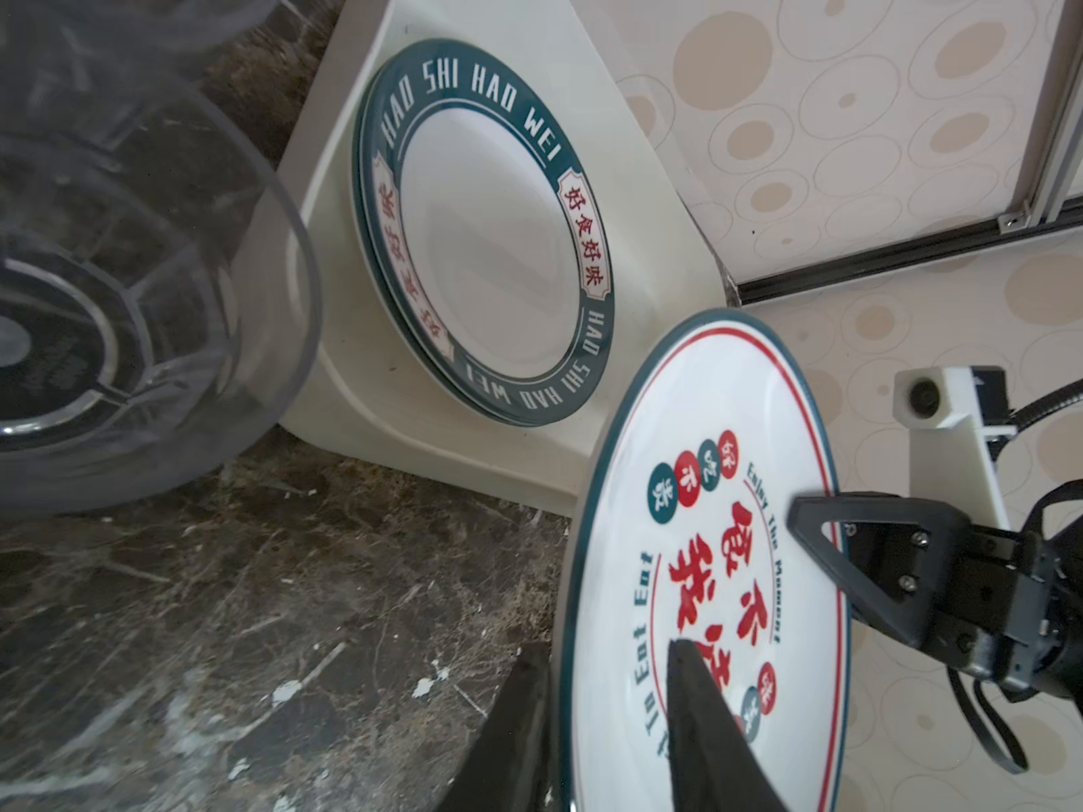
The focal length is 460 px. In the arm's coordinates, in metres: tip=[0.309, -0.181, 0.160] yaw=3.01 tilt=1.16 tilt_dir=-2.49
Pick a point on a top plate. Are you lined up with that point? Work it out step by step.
Top plate: at (483, 235)
Where the gripper would land if lowered vertically: (582, 666)
Gap right in the picture ≈ 0.082 m (measured in the arm's xy plane; from this camera angle, the point appears left of the landing spot)
Gap up in the picture ≈ 0.182 m
Picture right, in the arm's axes = (cos(yaw), sin(yaw)) = (cos(3.01), sin(3.01)) = (-0.991, 0.131)
Picture up, in the arm's axes = (-sin(yaw), cos(yaw)) = (-0.131, -0.991)
Move = gap right × picture right + gap up × picture up = 0.082 × (-0.991, 0.131) + 0.182 × (-0.131, -0.991) = (-0.105, -0.170) m
Target = tip + move = (0.309, -0.181) + (-0.105, -0.170) = (0.204, -0.351) m
Distance to move = √((-0.105)² + (-0.170)²) = 0.200 m
Lined up (within 0.02 m)? 0.200 ≥ 0.02, so no
